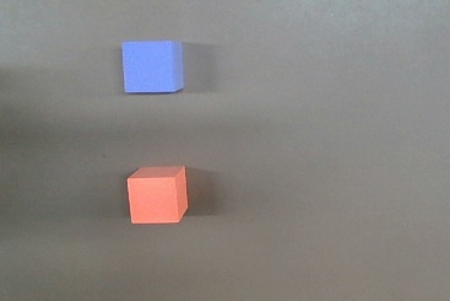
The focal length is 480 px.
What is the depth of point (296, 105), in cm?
62.5
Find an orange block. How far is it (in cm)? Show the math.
Pixel: (157, 189)
Edge pixels: (129, 196), (187, 194)
Span in the image = sqrt((187 - 129)**2 + (196 - 194)**2) = 58 px
True span ~ 7.3 cm
Depth = focal length * true span / span in the image = 480 * 7.3 / 58 = 60.4 cm
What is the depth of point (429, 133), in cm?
62.6
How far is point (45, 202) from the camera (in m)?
0.669
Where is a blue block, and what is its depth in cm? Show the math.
Pixel: (151, 62)
Edge pixels: (152, 41), (152, 92)
Span in the image = 92 - 41 = 51 px
True span ~ 6.0 cm
Depth = focal length * true span / span in the image = 480 * 6.0 / 51 = 56.5 cm
